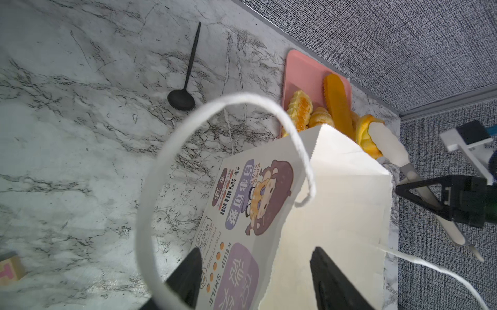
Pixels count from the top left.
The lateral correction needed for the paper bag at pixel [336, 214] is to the right.
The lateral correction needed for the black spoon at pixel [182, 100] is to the left.
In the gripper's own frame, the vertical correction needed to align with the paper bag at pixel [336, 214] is 6.2 centimetres down.
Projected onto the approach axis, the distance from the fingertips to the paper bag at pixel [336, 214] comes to 9.6 centimetres.
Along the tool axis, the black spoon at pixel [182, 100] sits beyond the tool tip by 29.1 centimetres.
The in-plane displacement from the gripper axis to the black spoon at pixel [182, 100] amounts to 13.8 centimetres left and 3.3 centimetres up.
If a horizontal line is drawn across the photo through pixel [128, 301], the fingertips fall above it.
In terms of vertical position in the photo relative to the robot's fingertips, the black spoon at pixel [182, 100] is further up.
